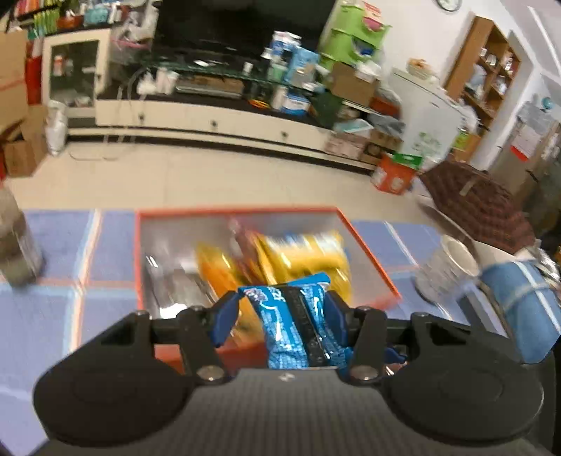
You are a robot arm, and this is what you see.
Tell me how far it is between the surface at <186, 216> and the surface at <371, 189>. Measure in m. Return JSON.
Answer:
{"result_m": 1.58}
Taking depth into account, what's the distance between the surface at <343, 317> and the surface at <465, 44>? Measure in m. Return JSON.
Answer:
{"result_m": 2.85}
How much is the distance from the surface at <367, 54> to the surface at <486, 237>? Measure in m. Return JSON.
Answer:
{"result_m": 1.60}
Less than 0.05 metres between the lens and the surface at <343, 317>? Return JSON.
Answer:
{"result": false}
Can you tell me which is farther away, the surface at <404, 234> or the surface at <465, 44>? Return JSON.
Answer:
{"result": "surface at <465, 44>"}
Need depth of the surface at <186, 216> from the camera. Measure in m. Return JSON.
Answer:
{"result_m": 0.29}
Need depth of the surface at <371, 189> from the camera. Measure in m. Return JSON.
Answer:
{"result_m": 1.70}
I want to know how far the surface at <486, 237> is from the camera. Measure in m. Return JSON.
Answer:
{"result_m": 1.58}
